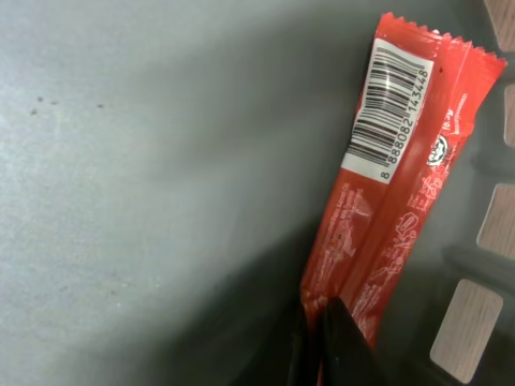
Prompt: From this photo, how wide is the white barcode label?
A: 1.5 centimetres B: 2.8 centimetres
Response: A

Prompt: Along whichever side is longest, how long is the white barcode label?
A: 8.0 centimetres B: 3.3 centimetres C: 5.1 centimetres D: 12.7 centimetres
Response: B

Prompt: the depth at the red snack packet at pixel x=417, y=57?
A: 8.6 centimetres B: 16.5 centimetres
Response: A

